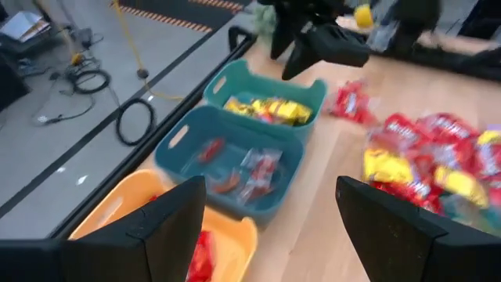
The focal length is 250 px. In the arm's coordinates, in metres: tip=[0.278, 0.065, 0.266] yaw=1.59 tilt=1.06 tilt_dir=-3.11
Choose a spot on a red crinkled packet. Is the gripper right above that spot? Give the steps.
Red crinkled packet: at (200, 270)
Going straight down, the gripper lands: below the picture
Gap right in the picture ≈ -0.085 m
Gap up in the picture ≈ 0.033 m
Picture right, in the arm's axes = (cos(yaw), sin(yaw)) = (cos(1.59), sin(1.59)) = (-0.019, 1.000)
Picture up, in the arm's axes = (-sin(yaw), cos(yaw)) = (-1.000, -0.019)
Move = gap right × picture right + gap up × picture up = -0.085 × (-0.019, 1.000) + 0.033 × (-1.000, -0.019) = (-0.031, -0.086) m
New position = tip + move = (0.278, 0.065) + (-0.031, -0.086) = (0.247, -0.021) m
Length of the move = √((-0.031)² + (-0.086)²) = 0.091 m
Lined up (within 0.02 m)? 0.091 ≥ 0.02, so no
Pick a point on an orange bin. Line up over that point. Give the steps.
Orange bin: at (142, 186)
Going straight down, the gripper lands: below the picture
Gap right in the picture ≈ -0.176 m
Gap up in the picture ≈ 0.135 m
Picture right, in the arm's axes = (cos(yaw), sin(yaw)) = (cos(1.59), sin(1.59)) = (-0.019, 1.000)
Picture up, in the arm's axes = (-sin(yaw), cos(yaw)) = (-1.000, -0.019)
Move = gap right × picture right + gap up × picture up = -0.176 × (-0.019, 1.000) + 0.135 × (-1.000, -0.019) = (-0.132, -0.179) m
New position = tip + move = (0.278, 0.065) + (-0.132, -0.179) = (0.146, -0.114) m
Length of the move = √((-0.132)² + (-0.179)²) = 0.222 m
Lined up before the move (within 0.02 m)? 0.222 ≥ 0.02, so no
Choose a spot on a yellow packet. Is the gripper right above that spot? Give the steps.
Yellow packet: at (387, 168)
Going straight down, the gripper lands: below the picture
Gap right in the picture ≈ 0.202 m
Gap up in the picture ≈ 0.180 m
Picture right, in the arm's axes = (cos(yaw), sin(yaw)) = (cos(1.59), sin(1.59)) = (-0.019, 1.000)
Picture up, in the arm's axes = (-sin(yaw), cos(yaw)) = (-1.000, -0.019)
Move = gap right × picture right + gap up × picture up = 0.202 × (-0.019, 1.000) + 0.180 × (-1.000, -0.019) = (-0.184, 0.199) m
New position = tip + move = (0.278, 0.065) + (-0.184, 0.199) = (0.094, 0.264) m
Length of the move = √((-0.184)² + 0.199²) = 0.271 m
Lined up (within 0.02 m)? 0.271 ≥ 0.02, so no
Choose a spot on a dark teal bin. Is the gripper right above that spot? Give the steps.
Dark teal bin: at (209, 124)
Going straight down, the gripper lands: below the picture
Gap right in the picture ≈ -0.094 m
Gap up in the picture ≈ 0.268 m
Picture right, in the arm's axes = (cos(yaw), sin(yaw)) = (cos(1.59), sin(1.59)) = (-0.019, 1.000)
Picture up, in the arm's axes = (-sin(yaw), cos(yaw)) = (-1.000, -0.019)
Move = gap right × picture right + gap up × picture up = -0.094 × (-0.019, 1.000) + 0.268 × (-1.000, -0.019) = (-0.266, -0.099) m
New position = tip + move = (0.278, 0.065) + (-0.266, -0.099) = (0.012, -0.034) m
Length of the move = √((-0.266)² + (-0.099)²) = 0.284 m
Lined up (within 0.02 m)? 0.284 ≥ 0.02, so no
